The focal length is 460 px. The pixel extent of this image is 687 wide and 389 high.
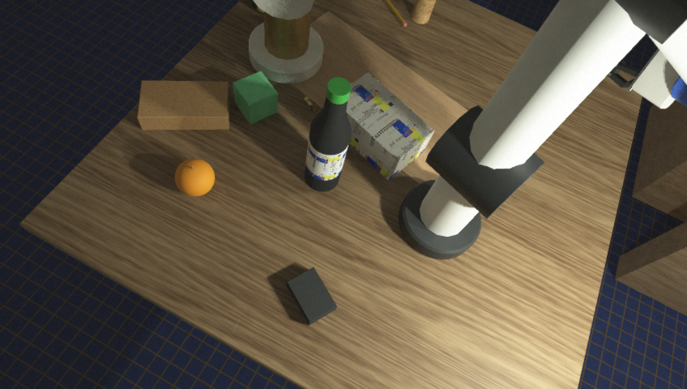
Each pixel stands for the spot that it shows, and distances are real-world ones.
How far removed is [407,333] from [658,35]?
19.13 inches

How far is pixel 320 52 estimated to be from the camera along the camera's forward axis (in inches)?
34.13

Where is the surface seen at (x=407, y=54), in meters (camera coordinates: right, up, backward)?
(0.133, 0.288, -0.945)

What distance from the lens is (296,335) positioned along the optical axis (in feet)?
2.156

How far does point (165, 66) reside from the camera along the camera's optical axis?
1.887 m

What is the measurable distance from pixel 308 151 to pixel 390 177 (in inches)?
6.52

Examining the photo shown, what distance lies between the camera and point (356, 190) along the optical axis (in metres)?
0.781

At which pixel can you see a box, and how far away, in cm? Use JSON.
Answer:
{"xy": [184, 105], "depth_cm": 76.8}

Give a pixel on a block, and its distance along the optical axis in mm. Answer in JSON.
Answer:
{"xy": [255, 97], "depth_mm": 773}

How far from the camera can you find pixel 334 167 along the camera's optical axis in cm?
70.5

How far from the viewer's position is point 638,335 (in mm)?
1626

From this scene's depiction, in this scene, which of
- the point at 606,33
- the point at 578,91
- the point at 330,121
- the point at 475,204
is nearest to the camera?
the point at 606,33

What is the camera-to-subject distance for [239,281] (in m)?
0.682

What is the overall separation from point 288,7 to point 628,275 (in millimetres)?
1572

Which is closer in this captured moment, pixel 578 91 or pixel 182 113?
pixel 578 91

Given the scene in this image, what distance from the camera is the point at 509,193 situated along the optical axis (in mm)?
542

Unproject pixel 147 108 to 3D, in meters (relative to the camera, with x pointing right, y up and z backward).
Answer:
(-0.324, 0.142, -0.756)

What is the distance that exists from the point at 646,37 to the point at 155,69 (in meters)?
2.427

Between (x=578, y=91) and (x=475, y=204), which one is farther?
(x=475, y=204)
